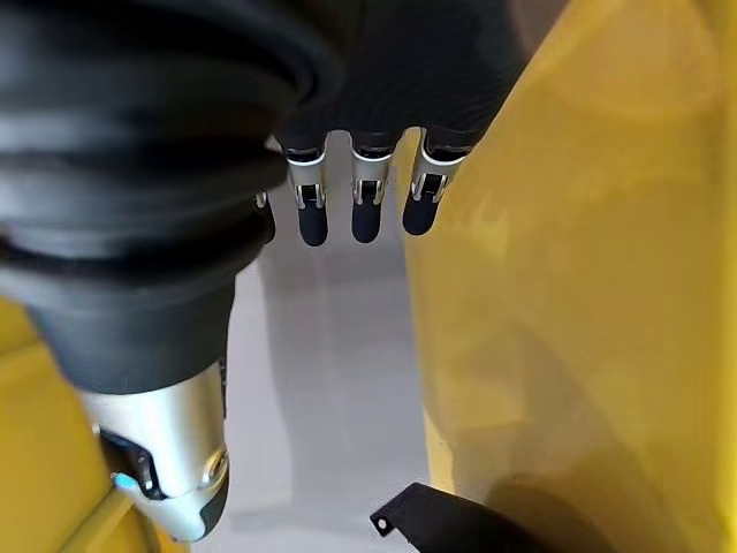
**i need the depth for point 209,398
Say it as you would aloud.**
Eighty-one millimetres.

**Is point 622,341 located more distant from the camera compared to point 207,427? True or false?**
True.

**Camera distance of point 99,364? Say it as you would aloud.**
Sixty-four millimetres.

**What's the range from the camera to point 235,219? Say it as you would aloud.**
Sixty-one millimetres.

